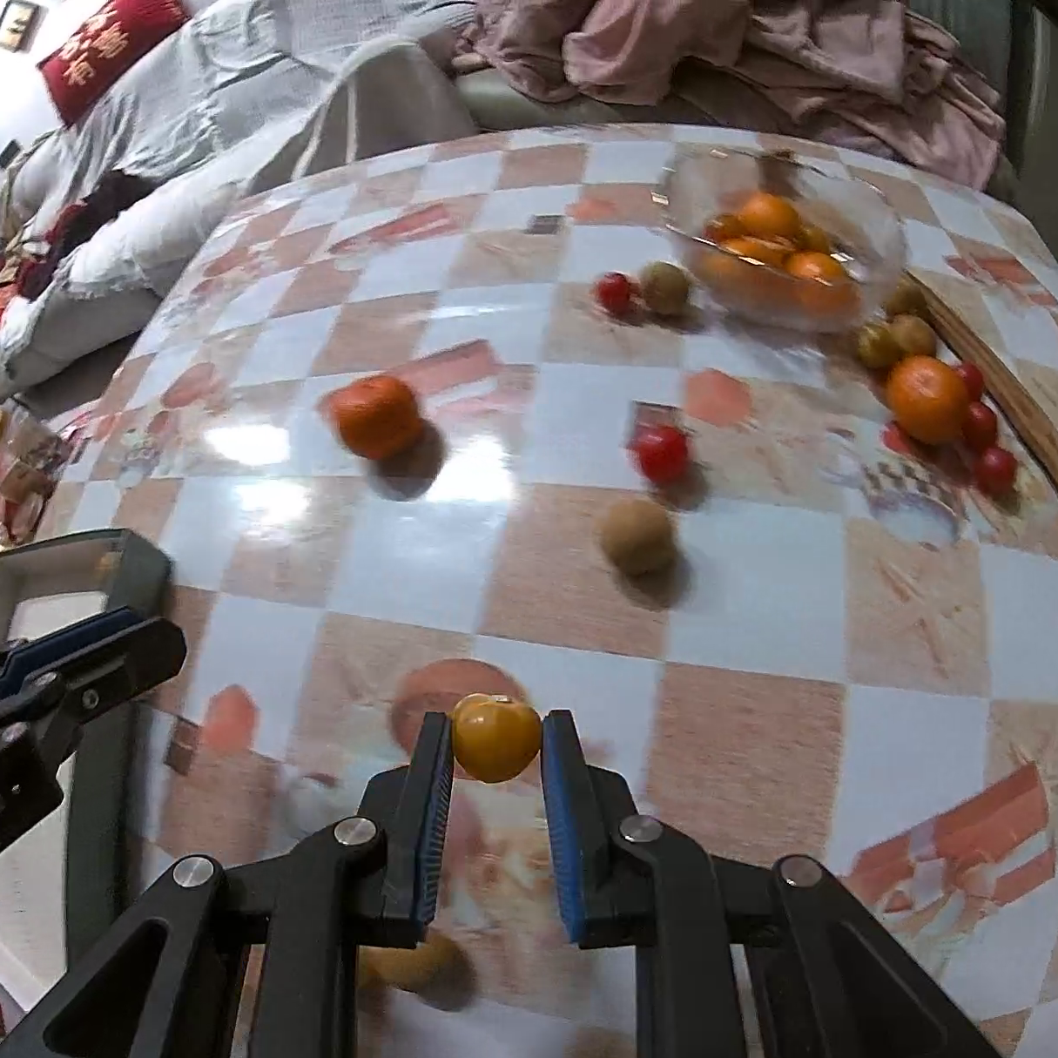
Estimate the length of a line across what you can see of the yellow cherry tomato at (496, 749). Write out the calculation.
Real size ≈ 2.0 cm
Edges: (496, 696), (496, 782)
Size in the image = 782 - 696 = 86 px
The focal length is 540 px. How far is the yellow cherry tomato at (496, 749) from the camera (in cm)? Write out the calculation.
Depth = focal length × real size / size in the image = 540 × 2.0 / 86 = 12.6 cm
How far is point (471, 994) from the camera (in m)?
0.144
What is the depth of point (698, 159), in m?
0.192
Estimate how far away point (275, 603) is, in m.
0.218
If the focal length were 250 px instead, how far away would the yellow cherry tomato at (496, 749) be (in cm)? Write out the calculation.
Depth = focal length × real size / size in the image = 250 × 2.0 / 86 = 5.8 cm
